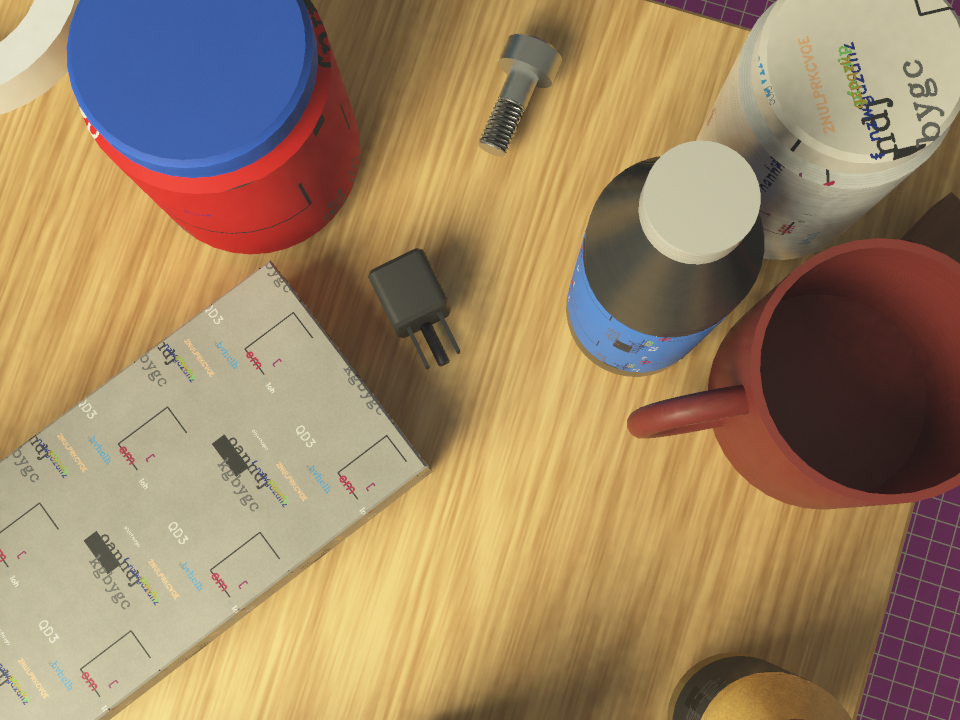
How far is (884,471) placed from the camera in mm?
489

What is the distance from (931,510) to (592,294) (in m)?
0.946

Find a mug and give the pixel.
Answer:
[838,381]

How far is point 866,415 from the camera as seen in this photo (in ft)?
1.615

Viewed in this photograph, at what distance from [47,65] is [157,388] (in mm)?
141

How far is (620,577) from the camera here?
48.9 centimetres

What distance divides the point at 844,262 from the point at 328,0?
22.9cm

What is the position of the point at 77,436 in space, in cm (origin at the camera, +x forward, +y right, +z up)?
(46.0, -14.2, -2.7)

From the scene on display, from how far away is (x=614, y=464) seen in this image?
49.5 cm

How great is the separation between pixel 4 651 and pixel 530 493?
0.195 m

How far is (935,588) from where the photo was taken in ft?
4.060

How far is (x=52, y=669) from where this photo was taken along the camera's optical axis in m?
0.450

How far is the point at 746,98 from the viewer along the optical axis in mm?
399

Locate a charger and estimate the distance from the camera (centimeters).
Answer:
(414, 301), 47.4 centimeters

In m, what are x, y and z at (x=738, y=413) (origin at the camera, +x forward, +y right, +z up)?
(0.424, 0.084, -0.017)

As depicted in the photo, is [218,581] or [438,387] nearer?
[218,581]

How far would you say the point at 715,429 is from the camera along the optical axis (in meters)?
0.491

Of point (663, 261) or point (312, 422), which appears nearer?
point (663, 261)

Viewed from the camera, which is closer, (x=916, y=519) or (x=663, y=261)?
(x=663, y=261)
